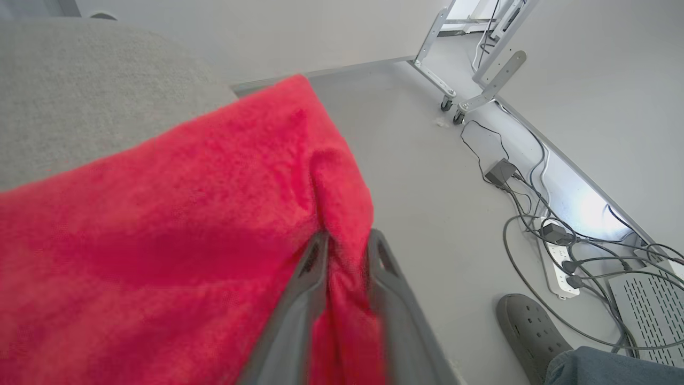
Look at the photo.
farther item, pixel column 575, row 335 vs pixel column 588, row 244:
Pixel column 588, row 244
pixel column 605, row 261–pixel column 594, row 253 distance:
32 mm
pixel column 575, row 335 ↔ pixel column 581, row 267 distance:
184 mm
pixel column 594, row 253 z-depth:
671 mm
pixel column 581, row 267 observed depth:
630 mm
pixel column 547, row 275 distance from viewpoint:
596 mm
